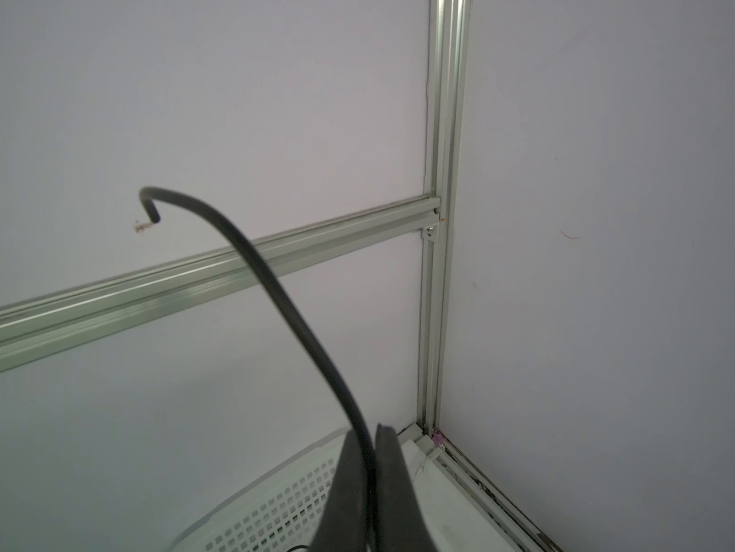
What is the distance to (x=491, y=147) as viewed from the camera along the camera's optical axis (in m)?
0.353

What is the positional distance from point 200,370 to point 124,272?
0.375ft

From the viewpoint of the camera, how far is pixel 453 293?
1.534 ft

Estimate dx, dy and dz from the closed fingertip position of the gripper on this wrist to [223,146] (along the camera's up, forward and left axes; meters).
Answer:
(0.149, 0.159, 0.119)

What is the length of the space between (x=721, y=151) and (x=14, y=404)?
1.778 feet

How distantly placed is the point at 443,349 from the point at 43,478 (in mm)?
474

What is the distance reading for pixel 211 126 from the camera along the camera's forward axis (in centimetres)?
24.5

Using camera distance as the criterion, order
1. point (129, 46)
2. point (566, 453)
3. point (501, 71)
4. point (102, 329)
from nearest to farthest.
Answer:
point (129, 46)
point (102, 329)
point (501, 71)
point (566, 453)

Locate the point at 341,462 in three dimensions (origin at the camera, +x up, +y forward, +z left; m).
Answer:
(-0.043, 0.078, 0.007)

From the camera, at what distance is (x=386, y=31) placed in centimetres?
31.0

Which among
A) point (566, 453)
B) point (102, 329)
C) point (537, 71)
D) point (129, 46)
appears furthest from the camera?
point (566, 453)

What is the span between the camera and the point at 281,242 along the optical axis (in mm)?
297

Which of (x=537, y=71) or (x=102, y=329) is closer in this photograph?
(x=102, y=329)

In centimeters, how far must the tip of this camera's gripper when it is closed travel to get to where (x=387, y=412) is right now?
47.2

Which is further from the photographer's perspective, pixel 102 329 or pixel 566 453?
pixel 566 453

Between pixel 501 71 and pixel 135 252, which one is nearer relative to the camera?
pixel 135 252

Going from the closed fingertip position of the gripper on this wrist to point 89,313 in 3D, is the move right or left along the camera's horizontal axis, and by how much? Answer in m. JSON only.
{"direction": "left", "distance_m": 0.197}

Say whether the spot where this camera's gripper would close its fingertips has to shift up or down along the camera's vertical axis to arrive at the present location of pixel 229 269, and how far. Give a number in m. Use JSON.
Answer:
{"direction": "up", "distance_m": 0.054}

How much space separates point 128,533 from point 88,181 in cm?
32.7

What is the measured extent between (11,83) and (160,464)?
0.315m

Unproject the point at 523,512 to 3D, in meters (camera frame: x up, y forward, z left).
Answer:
(-0.340, 0.486, -0.241)

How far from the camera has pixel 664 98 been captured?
234 mm

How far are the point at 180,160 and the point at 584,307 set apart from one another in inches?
15.76

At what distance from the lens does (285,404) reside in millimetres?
391

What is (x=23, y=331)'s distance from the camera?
0.203 meters

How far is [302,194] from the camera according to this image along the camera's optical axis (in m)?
0.311

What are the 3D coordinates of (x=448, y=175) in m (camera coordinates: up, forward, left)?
(0.121, 0.398, -0.104)
